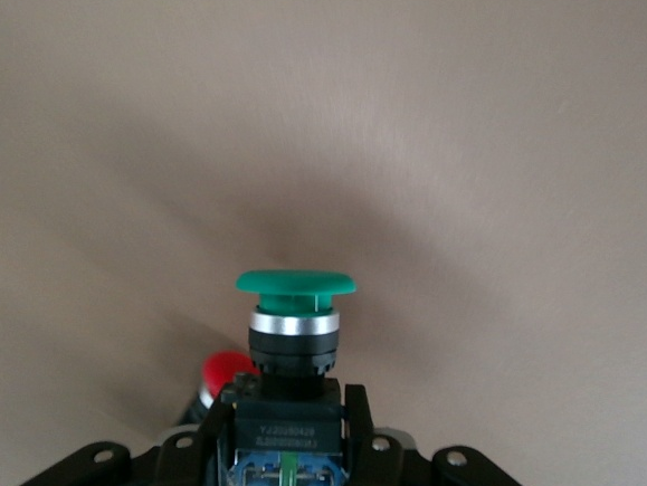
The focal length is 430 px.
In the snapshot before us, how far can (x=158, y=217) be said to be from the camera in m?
0.228

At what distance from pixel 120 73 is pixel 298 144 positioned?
9.6cm

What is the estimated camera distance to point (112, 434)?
251 mm

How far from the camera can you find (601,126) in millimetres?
213

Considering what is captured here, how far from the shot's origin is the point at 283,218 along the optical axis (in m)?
0.226

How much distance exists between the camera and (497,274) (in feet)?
0.744

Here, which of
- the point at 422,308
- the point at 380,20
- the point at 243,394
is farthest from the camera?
the point at 422,308

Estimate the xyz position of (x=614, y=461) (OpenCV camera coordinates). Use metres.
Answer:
(0.168, 0.126, 0.244)

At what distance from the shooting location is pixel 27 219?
0.755ft

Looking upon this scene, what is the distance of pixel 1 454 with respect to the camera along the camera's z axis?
256mm

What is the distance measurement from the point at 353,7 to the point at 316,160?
7.4 cm

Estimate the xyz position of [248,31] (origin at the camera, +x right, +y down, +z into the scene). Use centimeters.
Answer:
(-3.6, -10.2, 21.0)

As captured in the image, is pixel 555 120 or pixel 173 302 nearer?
pixel 555 120

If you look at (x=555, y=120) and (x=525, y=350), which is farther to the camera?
(x=525, y=350)

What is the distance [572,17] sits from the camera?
20.5 cm

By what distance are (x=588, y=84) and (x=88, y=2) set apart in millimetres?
245

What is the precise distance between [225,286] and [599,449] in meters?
0.232

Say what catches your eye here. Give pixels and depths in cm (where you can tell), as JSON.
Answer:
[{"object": "green-capped button", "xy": [295, 283], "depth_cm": 12.8}, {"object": "red-capped button", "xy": [222, 374]}]
